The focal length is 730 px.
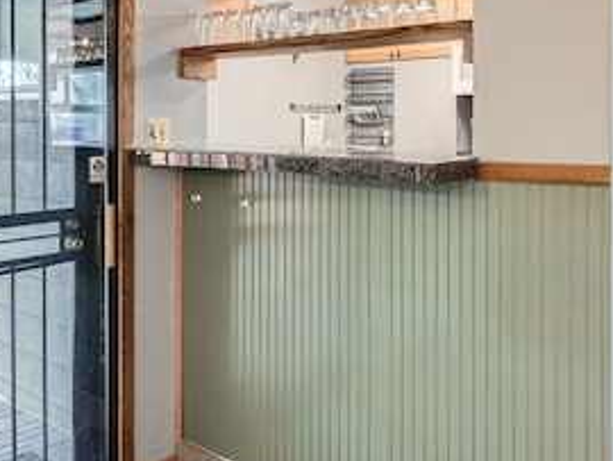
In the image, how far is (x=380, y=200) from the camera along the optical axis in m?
2.33

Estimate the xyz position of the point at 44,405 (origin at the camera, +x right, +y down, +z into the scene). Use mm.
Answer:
(-914, 601, 2921)

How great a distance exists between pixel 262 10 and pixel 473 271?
49.1 inches

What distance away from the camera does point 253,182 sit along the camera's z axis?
276 cm

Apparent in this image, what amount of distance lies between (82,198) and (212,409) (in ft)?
3.15

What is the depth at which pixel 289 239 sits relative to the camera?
2.65m

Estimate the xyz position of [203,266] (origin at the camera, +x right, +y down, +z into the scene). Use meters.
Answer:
(-0.39, 0.13, 3.04)

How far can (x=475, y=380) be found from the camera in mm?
2160

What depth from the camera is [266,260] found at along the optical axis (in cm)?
274

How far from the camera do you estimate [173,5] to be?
293 cm

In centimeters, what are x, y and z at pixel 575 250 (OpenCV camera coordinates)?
(72, 6, 188)

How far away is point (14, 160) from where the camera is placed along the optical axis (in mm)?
2682

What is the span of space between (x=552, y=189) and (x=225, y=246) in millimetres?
1407

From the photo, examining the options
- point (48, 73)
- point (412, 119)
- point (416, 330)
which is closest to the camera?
point (416, 330)

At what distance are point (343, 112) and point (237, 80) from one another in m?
0.91

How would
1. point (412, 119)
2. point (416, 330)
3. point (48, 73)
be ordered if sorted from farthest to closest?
point (412, 119), point (48, 73), point (416, 330)

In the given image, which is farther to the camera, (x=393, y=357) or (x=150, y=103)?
(x=150, y=103)

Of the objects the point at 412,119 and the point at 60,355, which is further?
the point at 412,119

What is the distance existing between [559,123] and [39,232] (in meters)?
1.88

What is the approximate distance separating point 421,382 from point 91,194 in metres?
1.42

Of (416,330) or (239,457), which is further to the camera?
(239,457)

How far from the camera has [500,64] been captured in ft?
6.45

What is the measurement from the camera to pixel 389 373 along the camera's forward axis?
2391 millimetres
